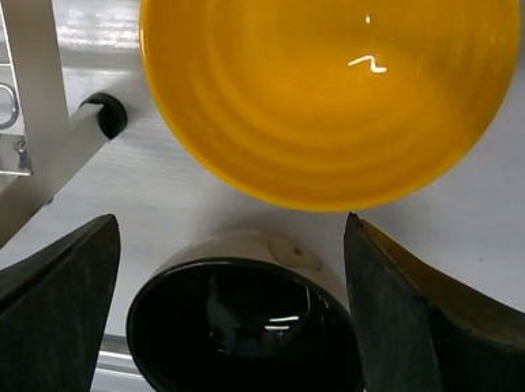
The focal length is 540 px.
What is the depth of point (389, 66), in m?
0.216
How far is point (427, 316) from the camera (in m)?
0.080
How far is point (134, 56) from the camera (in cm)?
24.7
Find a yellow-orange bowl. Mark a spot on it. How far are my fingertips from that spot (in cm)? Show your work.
Where the fingertips would meet: at (228, 229), depth ≈ 14.9 cm
Yellow-orange bowl: at (329, 8), depth ≈ 21.0 cm
Ahead = object depth - fingertip depth = 21.0 - 14.9 = 6.1 cm
Right of the fingertips ≈ 3.7 cm
Down from the fingertips ≈ -7.9 cm
Total distance = sqrt(ahead^2 + right^2 + down^2) = sqrt(6.1^2 + 3.7^2 + (-7.9)^2) = 10.6 cm
